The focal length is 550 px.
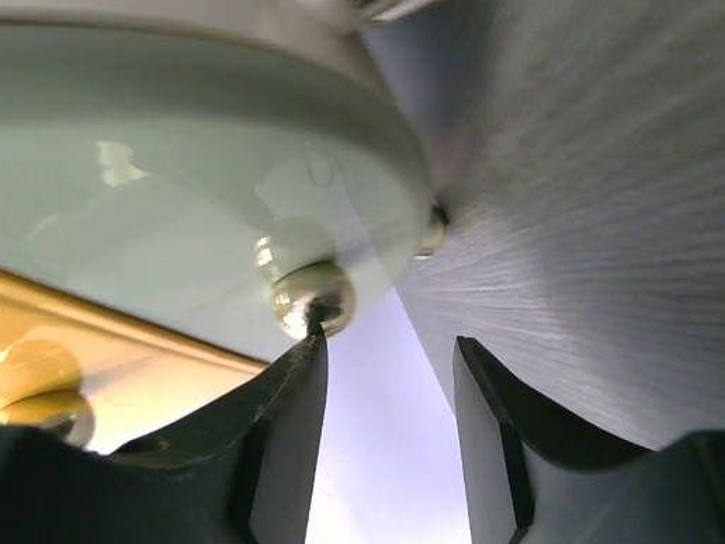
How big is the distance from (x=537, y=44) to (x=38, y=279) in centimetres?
10.0

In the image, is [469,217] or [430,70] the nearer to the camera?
[430,70]

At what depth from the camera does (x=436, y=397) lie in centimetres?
76.8

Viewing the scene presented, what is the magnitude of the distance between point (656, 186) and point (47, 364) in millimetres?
129

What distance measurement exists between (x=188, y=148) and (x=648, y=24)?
2.68 inches

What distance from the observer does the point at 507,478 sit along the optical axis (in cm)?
7.5

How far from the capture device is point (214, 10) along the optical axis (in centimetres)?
8.2

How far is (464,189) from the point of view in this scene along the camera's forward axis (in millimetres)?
189

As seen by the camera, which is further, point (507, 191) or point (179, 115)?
point (507, 191)

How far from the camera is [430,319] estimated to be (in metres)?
0.493

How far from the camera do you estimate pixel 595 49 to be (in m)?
0.081

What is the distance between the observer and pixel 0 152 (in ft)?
0.249

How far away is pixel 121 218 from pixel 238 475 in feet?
0.166

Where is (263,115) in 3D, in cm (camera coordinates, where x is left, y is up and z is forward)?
(1.6, 2.5, 9.1)

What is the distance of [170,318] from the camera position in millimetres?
137

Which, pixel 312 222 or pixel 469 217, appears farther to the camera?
pixel 469 217

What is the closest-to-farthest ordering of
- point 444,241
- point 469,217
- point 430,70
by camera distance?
1. point 430,70
2. point 469,217
3. point 444,241

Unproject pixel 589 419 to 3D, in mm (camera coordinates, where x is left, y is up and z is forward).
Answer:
(-69, -45, 161)

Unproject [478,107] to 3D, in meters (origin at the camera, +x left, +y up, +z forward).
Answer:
(-0.030, 0.042, 0.140)

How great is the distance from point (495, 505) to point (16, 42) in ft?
0.302

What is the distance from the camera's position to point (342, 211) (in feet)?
0.412

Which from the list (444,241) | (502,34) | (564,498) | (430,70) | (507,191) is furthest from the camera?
(444,241)

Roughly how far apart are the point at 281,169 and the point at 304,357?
0.044 metres
